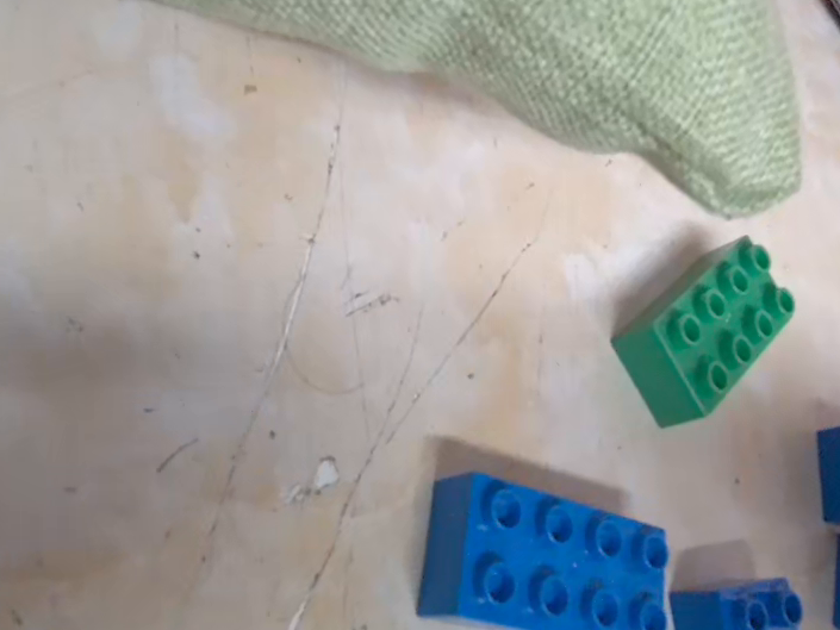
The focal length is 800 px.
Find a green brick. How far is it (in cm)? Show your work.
Location: (694, 342)
Endpoints: (668, 289), (745, 372)
Size in the image = √((745 − 668)² + (372 − 289)²) = 113 px
Real size ≈ 3.4 cm
Distance from the camera = focal length × real size / size in the image = 800 × 3.4 / 113 = 24.1 cm
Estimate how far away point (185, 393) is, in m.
0.180
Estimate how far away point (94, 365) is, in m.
0.171
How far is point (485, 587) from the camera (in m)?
0.182
